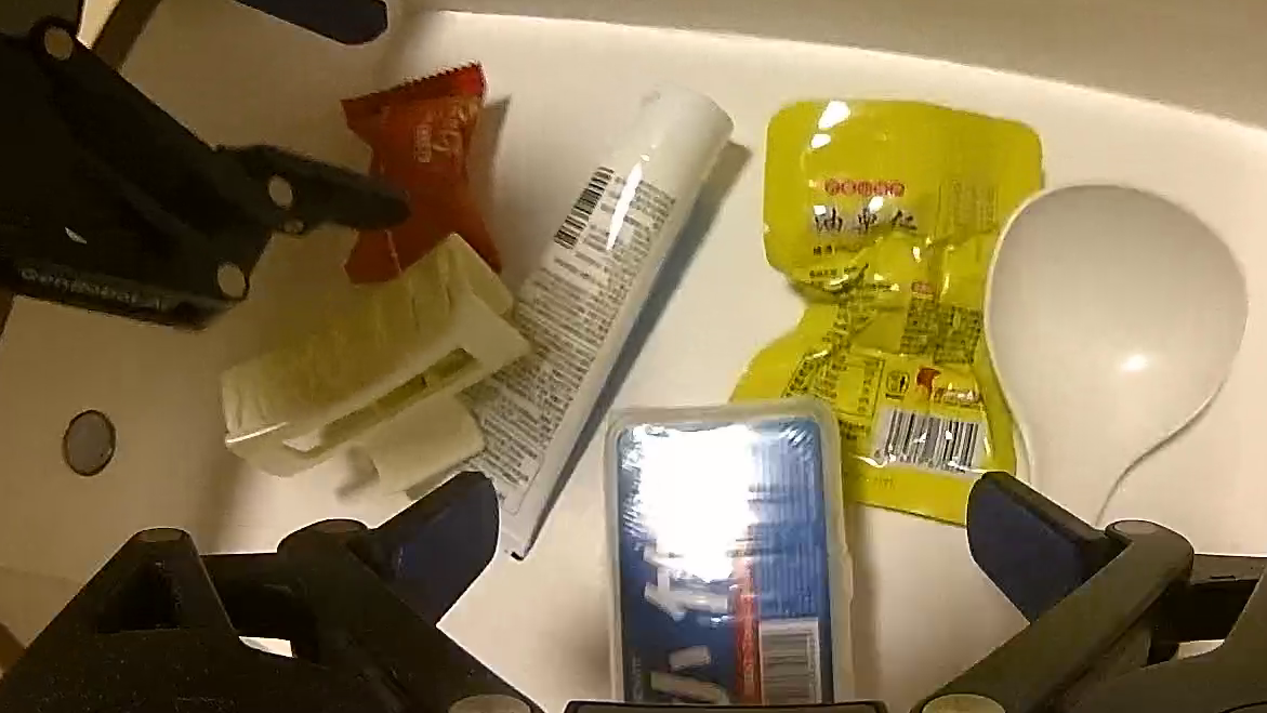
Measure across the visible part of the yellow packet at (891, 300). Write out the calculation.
Real size: about 10.6 cm
Edges: (865, 504), (918, 102)
Apparent size = sqrt((918 - 865)^2 + (504 - 102)^2) = 405 px
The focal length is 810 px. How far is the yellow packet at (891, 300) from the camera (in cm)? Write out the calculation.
Depth = focal length * real size / apparent size = 810 * 10.6 / 405 = 21.2 cm
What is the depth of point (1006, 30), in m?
0.226
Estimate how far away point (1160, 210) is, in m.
0.184
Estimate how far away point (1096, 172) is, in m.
0.230
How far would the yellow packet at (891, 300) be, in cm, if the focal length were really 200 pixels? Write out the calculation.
Depth = focal length * real size / apparent size = 200 * 10.6 / 405 = 5.2 cm
